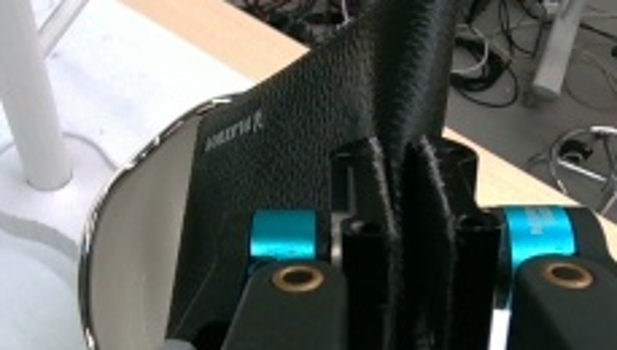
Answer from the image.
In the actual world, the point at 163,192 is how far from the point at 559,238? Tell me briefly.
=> Straight line: 6.0 inches.
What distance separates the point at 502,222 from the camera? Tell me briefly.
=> About 3.5 inches from the camera.
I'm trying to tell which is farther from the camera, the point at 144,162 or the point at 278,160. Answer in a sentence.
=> I'd go with the point at 144,162.
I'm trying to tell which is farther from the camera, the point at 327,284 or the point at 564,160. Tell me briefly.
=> Looks like the point at 564,160.
